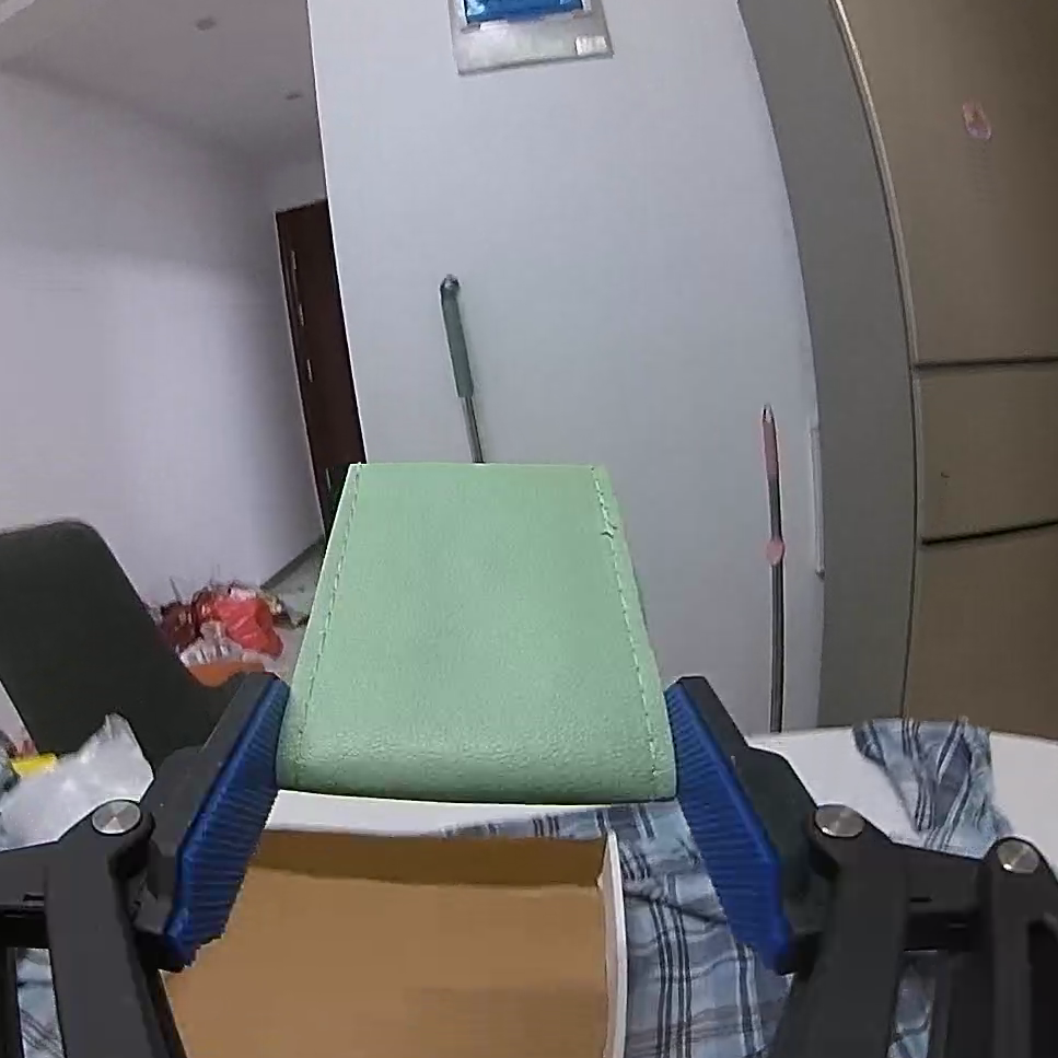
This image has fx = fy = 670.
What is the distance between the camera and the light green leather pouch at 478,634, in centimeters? Approximately 12.9 centimeters.
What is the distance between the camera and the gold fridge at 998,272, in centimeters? Approximately 68.4 centimeters.
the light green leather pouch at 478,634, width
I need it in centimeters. Close to 6.7 centimeters.
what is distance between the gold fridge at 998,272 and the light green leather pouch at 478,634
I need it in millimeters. ~992 millimeters
